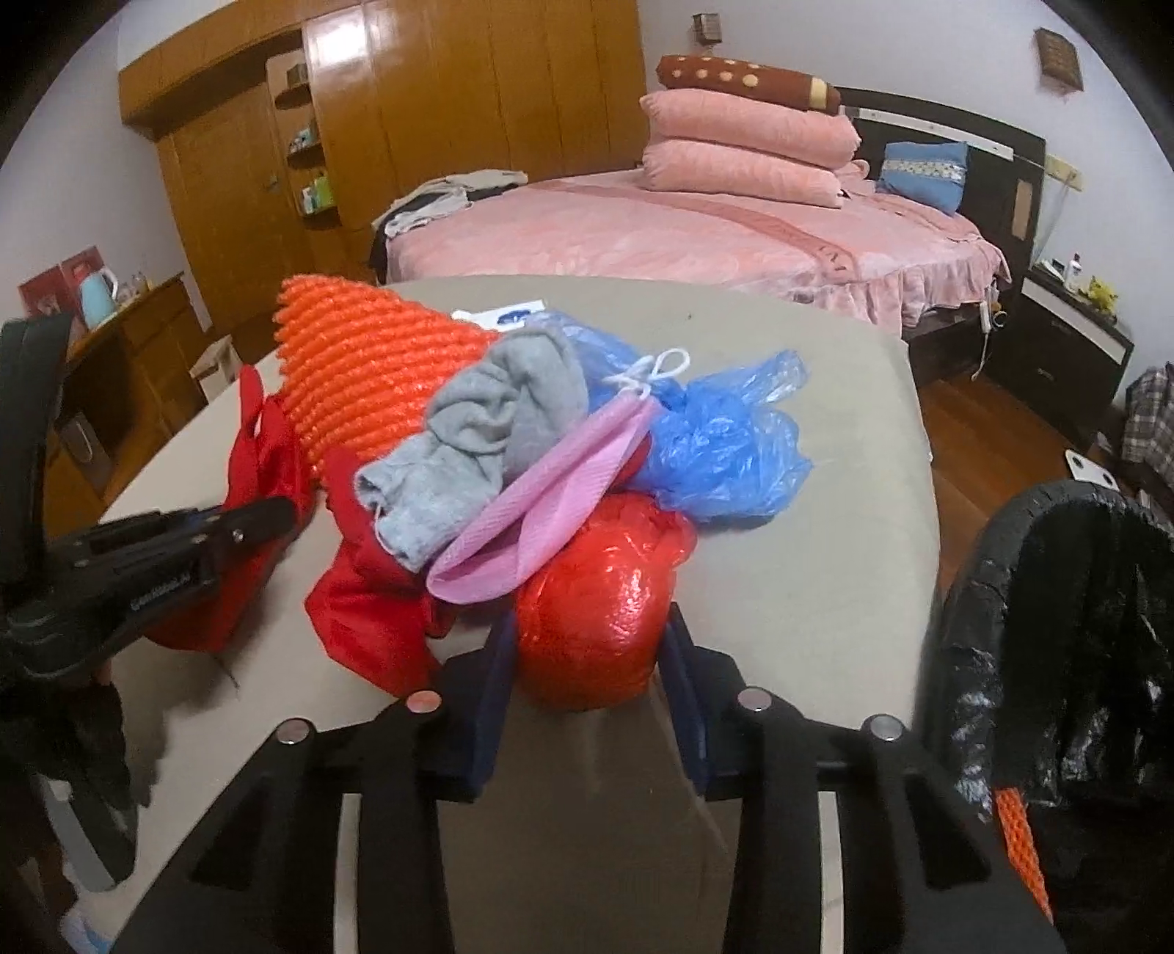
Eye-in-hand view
As a diptych made by cutting this image in two, which panel shows the part of the red cloth @ [373, 614], right or left?
Left
After a quarter turn to the left, which edge would the red cloth @ [373, 614] be closer to, the top or bottom?
Bottom
